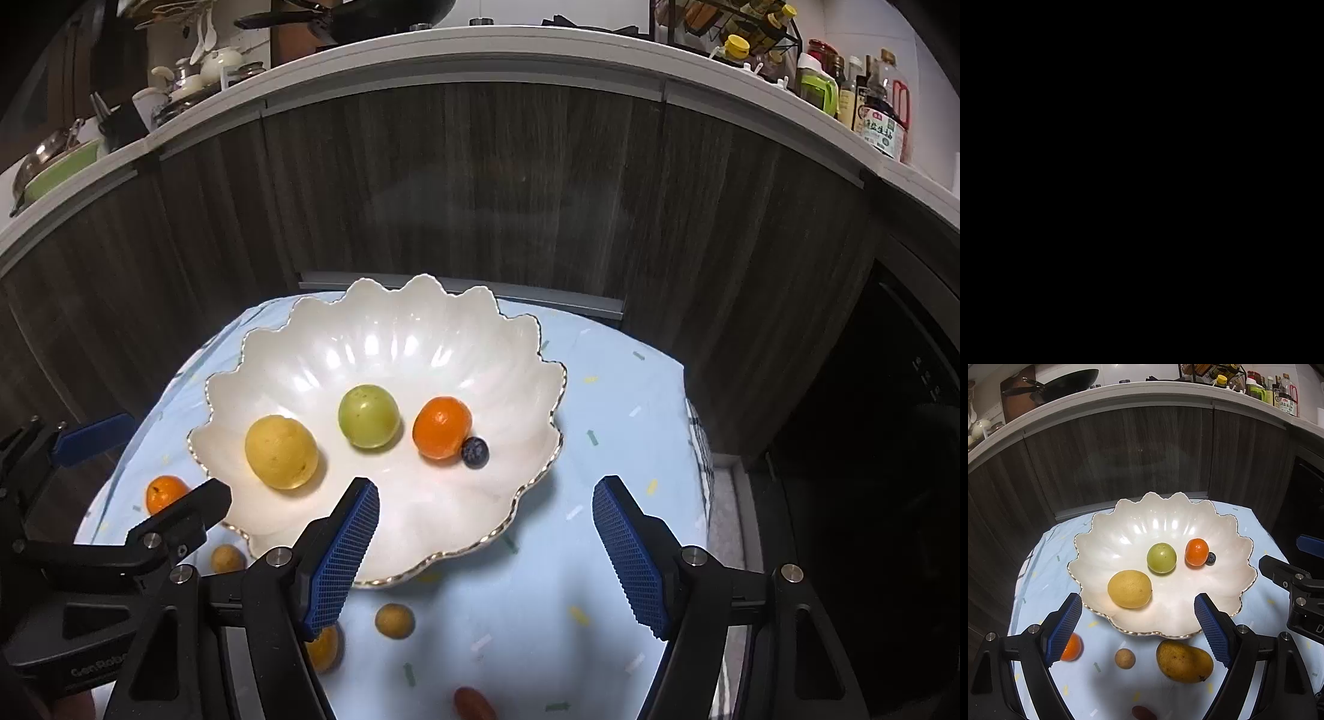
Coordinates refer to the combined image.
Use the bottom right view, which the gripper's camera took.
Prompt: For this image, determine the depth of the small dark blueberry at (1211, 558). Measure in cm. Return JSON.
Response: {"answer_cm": 26.6}

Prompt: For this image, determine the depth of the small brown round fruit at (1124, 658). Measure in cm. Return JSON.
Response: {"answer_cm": 17.5}

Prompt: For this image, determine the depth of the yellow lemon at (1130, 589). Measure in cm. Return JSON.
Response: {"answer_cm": 20.6}

